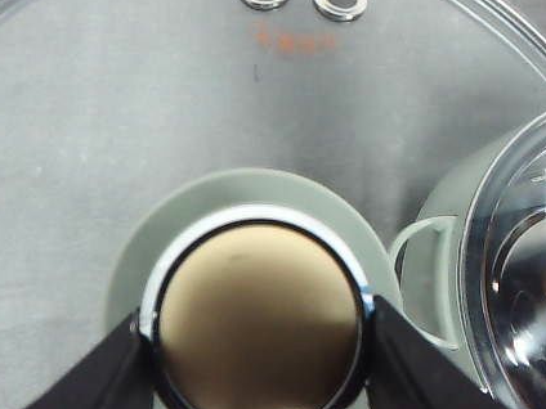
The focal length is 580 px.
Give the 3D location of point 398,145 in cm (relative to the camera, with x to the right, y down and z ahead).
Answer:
(10.3, -4.8, 47.6)

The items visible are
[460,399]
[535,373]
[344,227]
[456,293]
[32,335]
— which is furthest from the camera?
[32,335]

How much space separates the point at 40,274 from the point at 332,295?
390mm

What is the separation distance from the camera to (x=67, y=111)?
1.577ft

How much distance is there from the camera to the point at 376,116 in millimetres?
482

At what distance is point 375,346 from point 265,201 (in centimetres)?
3.6

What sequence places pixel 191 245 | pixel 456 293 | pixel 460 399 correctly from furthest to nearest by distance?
pixel 456 293 > pixel 191 245 > pixel 460 399

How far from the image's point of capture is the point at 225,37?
500 mm

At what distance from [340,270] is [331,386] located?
0.021 metres

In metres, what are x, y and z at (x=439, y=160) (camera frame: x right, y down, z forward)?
(0.135, -0.036, 0.474)

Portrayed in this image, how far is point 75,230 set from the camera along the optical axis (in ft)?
1.505

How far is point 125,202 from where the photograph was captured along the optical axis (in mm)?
464

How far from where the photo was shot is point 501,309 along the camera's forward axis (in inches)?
16.27

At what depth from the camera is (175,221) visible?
0.410 ft

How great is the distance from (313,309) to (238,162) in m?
0.367

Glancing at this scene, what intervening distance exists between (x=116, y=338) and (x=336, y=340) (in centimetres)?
4.0

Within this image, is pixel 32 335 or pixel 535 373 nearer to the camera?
pixel 535 373

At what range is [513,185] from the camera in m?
0.341

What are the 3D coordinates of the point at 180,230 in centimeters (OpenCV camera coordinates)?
(-1.9, 0.6, 12.2)

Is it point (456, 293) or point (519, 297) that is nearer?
point (456, 293)

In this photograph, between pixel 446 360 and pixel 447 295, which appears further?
pixel 447 295

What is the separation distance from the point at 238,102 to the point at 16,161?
7.33 inches

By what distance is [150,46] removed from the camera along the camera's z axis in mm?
492
